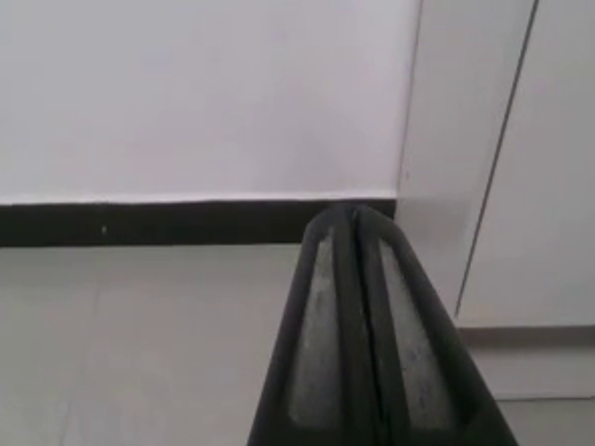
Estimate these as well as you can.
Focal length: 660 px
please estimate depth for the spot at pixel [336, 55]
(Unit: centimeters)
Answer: Depth: 76.4 cm.
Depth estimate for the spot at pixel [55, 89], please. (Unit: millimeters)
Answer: It's 776 mm away.
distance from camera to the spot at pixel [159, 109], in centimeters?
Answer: Depth: 79.8 cm.
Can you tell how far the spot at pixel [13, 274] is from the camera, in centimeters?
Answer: 86.8 cm from the camera.
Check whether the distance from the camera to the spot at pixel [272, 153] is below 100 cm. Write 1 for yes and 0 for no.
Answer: 1
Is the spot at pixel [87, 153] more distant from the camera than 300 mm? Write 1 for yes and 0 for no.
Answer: 1
